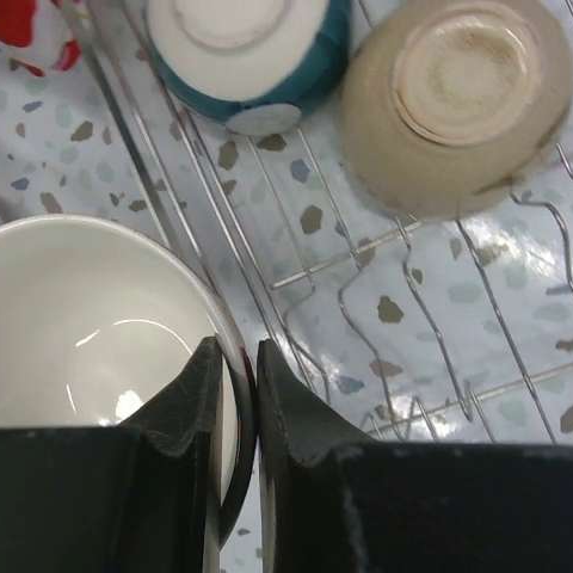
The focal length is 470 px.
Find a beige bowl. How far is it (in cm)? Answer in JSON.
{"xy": [458, 86], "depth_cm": 19.8}
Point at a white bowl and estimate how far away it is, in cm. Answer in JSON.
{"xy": [61, 319], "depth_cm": 17.8}
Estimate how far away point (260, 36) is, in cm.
21.7
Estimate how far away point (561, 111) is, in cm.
19.1
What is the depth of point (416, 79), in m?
0.202
